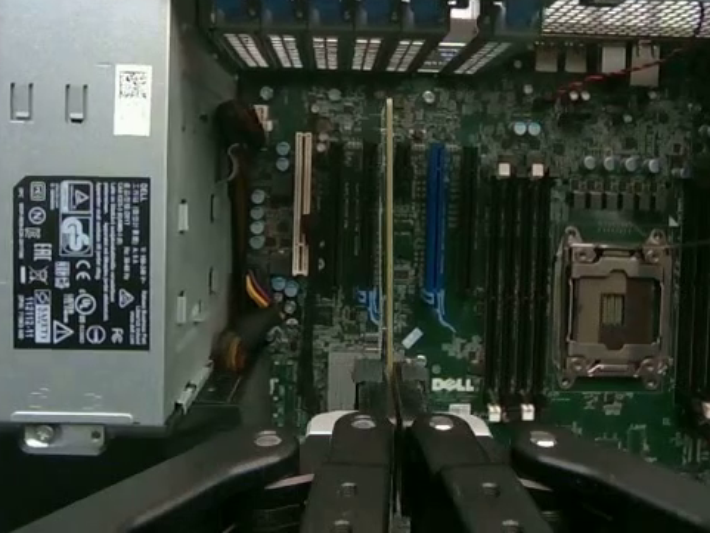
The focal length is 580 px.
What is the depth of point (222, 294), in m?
0.328
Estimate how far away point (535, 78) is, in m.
0.361
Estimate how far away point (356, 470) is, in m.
0.087
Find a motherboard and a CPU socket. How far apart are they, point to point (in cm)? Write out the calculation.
Motherboard: pixel (570, 214), depth ≈ 36.5 cm
CPU socket: pixel (613, 300), depth ≈ 36.5 cm
Offset in the image plane ≈ 6.0 cm
Depth offset = 36.5 − 36.5 = 0.0 cm
Distance = √(offset in the image plane² + depth offset²) = √(6.0² + 0.0²) = 6.0 cm
